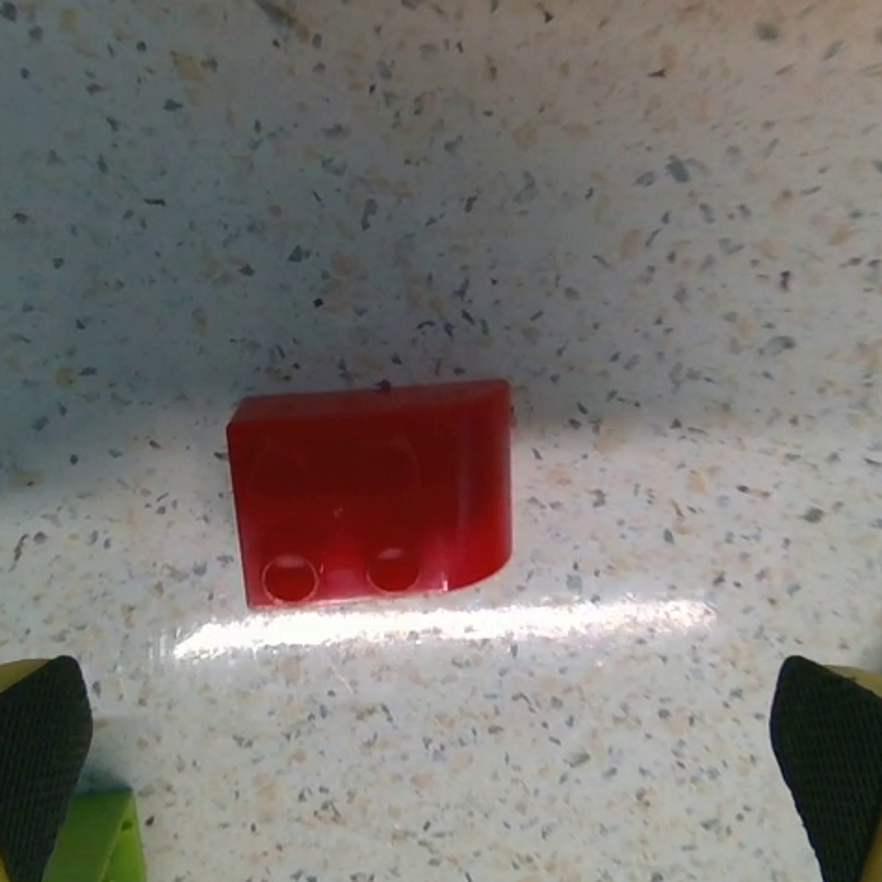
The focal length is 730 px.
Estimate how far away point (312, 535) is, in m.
0.11
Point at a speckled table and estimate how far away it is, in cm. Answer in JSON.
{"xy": [700, 251], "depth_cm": 13.0}
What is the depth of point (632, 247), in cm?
12.8
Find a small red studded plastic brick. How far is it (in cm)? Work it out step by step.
Location: (372, 491)
Edge pixels: (235, 507), (510, 478)
Span in pixels = sqrt((510 - 235)^2 + (507 - 478)^2) = 277 px
Physical span: about 4.7 cm
Depth = focal length * physical span / span in pixels = 730 * 4.7 / 277 = 12.4 cm
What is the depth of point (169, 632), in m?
0.14
